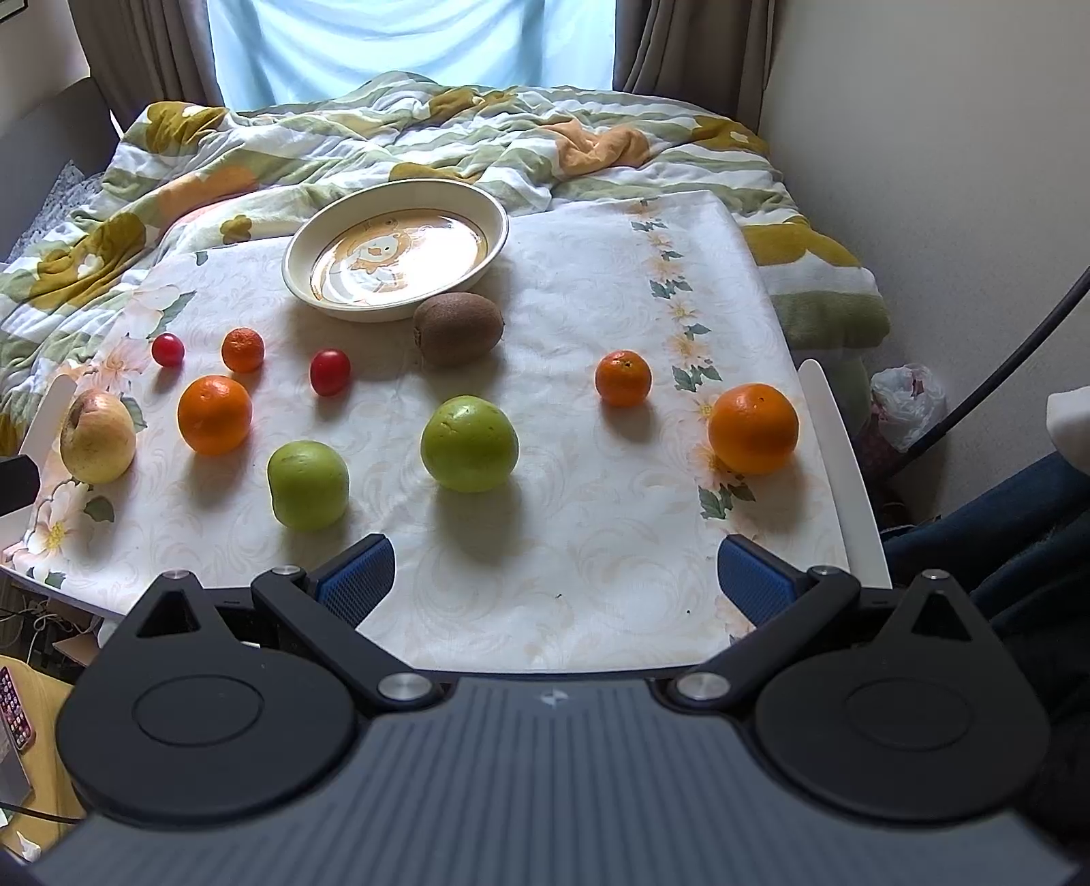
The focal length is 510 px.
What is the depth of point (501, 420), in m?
0.271
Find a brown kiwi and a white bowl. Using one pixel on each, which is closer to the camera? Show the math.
Brown kiwi: pixel (456, 327), depth ≈ 32.2 cm
White bowl: pixel (380, 250), depth ≈ 41.3 cm
Compare the depths: 32.2 < 41.3
Closer: brown kiwi
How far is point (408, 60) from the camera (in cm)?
120.4
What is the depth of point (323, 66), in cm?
116.9
